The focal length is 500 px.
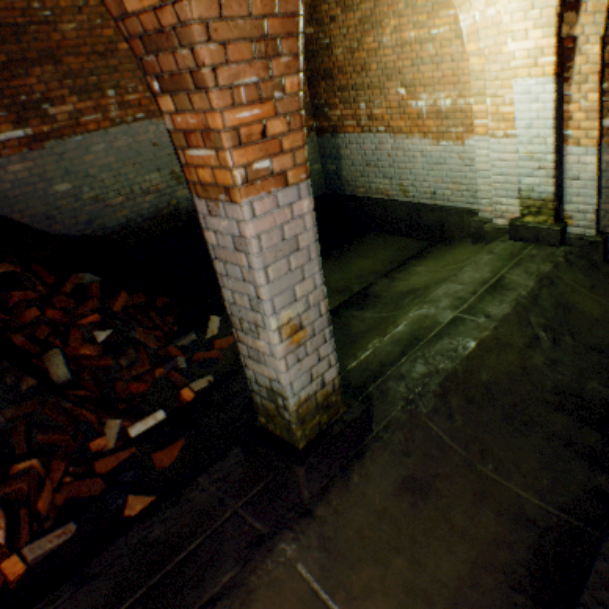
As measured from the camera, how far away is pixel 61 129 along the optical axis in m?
6.43

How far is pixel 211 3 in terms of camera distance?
2003 mm

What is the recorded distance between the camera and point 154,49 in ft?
7.58

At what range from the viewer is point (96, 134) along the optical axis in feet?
22.0

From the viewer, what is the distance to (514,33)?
465 centimetres

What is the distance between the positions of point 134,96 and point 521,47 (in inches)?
199

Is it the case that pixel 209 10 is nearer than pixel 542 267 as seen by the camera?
Yes

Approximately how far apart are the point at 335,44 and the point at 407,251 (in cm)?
333

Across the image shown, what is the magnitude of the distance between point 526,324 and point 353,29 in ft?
16.3

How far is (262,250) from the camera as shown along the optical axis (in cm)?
263

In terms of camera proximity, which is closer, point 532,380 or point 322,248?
point 532,380

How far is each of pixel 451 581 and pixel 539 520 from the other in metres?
0.67

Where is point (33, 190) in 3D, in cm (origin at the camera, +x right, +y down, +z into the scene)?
(-326, -144, 646)

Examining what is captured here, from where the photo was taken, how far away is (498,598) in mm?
2771

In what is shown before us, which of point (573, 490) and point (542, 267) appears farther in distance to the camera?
point (542, 267)

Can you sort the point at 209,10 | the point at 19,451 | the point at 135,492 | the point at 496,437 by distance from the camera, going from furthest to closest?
the point at 19,451
the point at 135,492
the point at 496,437
the point at 209,10

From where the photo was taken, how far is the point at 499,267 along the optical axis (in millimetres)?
5229

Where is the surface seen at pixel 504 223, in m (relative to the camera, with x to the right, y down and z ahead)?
(2.52, -1.02, 5.97)

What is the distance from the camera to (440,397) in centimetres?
374

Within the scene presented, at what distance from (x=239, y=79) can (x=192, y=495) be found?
2518 mm

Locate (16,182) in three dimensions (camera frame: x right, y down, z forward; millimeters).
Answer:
(-3386, -1500, 6313)

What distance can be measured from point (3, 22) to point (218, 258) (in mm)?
4748

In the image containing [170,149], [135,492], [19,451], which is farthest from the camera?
[170,149]
